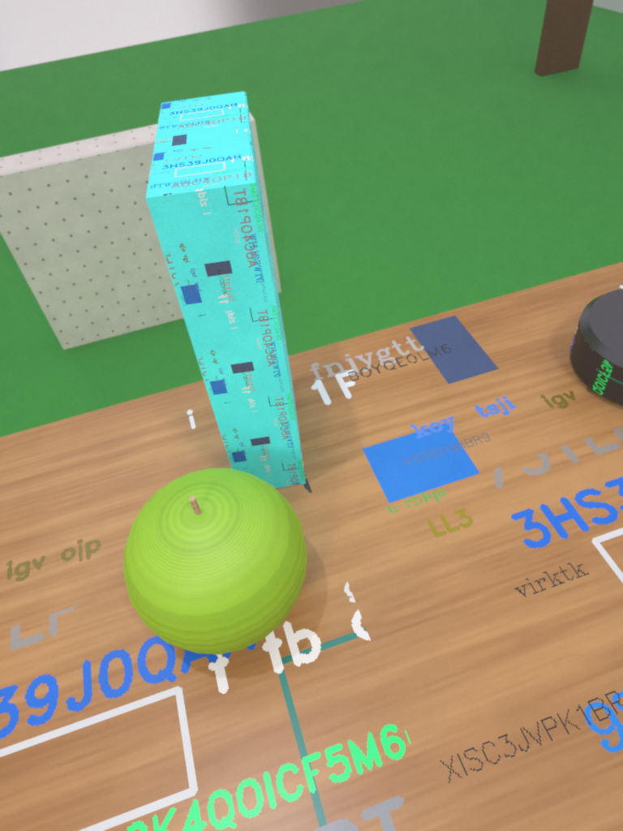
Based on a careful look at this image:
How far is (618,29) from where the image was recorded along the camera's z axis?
3156 mm

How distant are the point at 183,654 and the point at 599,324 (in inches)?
11.79

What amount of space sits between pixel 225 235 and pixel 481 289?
1.643 m

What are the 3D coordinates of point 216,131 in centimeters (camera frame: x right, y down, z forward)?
(-3.8, -11.4, 23.2)

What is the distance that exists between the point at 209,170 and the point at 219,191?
14 mm

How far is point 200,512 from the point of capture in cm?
23.7

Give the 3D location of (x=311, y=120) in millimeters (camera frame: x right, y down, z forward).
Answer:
(-2, -1374, 2701)

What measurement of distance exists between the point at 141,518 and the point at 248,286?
0.108 meters

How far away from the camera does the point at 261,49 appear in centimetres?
348.2

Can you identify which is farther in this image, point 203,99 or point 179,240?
point 203,99

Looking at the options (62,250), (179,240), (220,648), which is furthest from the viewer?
(62,250)

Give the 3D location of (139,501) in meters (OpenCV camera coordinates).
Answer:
(-0.100, 0.050, 0.337)

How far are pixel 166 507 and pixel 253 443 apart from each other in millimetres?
71

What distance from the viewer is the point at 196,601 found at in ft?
0.739

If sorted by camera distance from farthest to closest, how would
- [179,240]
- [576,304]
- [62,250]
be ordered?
[62,250]
[576,304]
[179,240]

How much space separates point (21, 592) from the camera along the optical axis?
0.998ft

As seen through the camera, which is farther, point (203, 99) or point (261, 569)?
point (203, 99)

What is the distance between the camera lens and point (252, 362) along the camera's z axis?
10.29 inches

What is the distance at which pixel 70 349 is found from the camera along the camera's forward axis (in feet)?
5.640

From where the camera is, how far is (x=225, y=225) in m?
0.212

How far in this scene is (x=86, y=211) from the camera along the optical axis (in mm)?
1459
